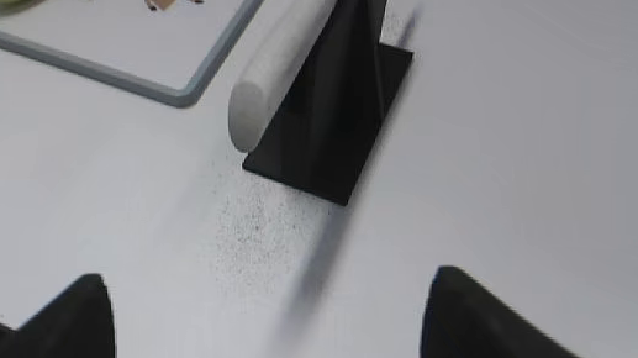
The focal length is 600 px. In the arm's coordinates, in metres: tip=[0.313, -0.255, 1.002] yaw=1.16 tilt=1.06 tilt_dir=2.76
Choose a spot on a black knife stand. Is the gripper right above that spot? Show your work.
Black knife stand: at (339, 78)
Going straight down, the gripper lands: below the image
Offset right in the image ~ 0.042 m
Offset up in the image ~ 0.237 m
Image right, in the arm's axes = (cos(yaw), sin(yaw)) = (cos(1.16), sin(1.16)) = (0.399, 0.917)
Image up, in the arm's axes = (-sin(yaw), cos(yaw)) = (-0.917, 0.399)
Move = offset right * image right + offset up * image up = 0.042 * (0.399, 0.917) + 0.237 * (-0.917, 0.399) = (-0.201, 0.133) m
Goal = tip + move = (0.313, -0.255) + (-0.201, 0.133) = (0.112, -0.122) m
Length of the move = sqrt((-0.201)**2 + 0.133**2) = 0.241 m
Lined up (within 0.02 m)? 0.241 >= 0.02, so no
